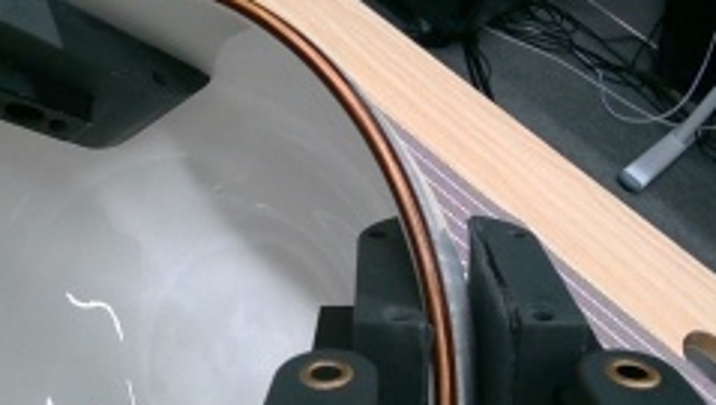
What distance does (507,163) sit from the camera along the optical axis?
1.491 ft

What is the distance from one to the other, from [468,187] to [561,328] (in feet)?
1.174

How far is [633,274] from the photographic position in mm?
416

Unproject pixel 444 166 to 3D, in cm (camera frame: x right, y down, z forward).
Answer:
(5.7, -2.3, 42.7)

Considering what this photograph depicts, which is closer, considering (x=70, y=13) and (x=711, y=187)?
(x=70, y=13)

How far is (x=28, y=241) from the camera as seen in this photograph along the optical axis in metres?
0.135

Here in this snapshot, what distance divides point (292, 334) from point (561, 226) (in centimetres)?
33.1

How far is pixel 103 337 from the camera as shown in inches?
5.63

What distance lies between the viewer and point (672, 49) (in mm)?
1995

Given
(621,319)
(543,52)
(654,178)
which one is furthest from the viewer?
(543,52)

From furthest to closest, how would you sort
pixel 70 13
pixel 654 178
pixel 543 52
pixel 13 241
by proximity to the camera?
pixel 543 52 > pixel 654 178 > pixel 13 241 > pixel 70 13

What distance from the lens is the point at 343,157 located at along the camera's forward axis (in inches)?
4.13

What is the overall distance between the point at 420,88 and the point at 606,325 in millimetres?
215

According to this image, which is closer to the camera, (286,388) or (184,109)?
(286,388)

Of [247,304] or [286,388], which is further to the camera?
[247,304]

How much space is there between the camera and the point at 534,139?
48.9 centimetres

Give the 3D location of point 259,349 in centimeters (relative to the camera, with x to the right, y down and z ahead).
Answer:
(-2.0, 3.0, 13.3)

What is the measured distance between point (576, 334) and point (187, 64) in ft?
0.228

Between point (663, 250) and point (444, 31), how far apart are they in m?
1.406

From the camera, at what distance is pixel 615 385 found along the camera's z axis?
62 mm

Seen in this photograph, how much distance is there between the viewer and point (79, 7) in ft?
0.353

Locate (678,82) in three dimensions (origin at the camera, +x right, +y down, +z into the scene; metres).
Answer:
(1.007, -0.375, 2.009)

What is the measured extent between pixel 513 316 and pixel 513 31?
2.125m
